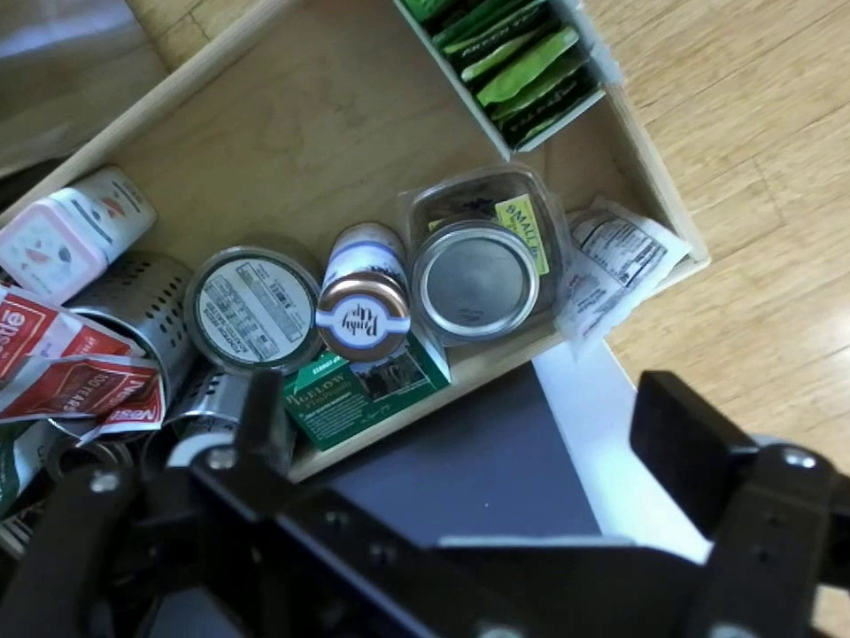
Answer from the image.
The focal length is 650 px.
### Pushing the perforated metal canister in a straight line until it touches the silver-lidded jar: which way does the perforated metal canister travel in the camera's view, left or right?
right

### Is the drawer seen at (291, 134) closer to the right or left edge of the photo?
left

